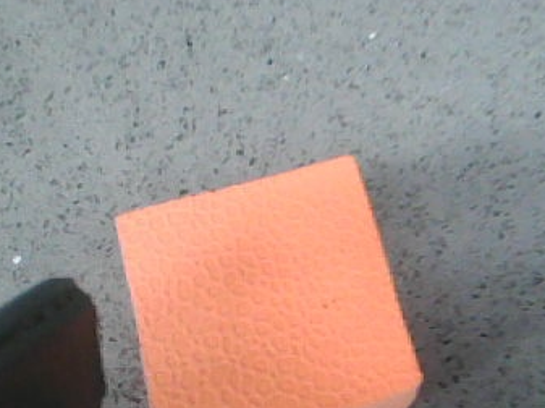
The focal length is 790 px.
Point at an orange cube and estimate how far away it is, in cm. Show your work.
Pixel: (277, 347)
Endpoints: (142, 352), (394, 287)
Size in the image = sqrt((394 - 142)^2 + (352 - 287)^2) = 260 px
Actual size: about 5.8 cm
Distance = focal length * actual size / size in the image = 790 * 5.8 / 260 = 17.6 cm
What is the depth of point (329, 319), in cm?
18.2
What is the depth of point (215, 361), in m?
0.175
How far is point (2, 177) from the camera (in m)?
0.255
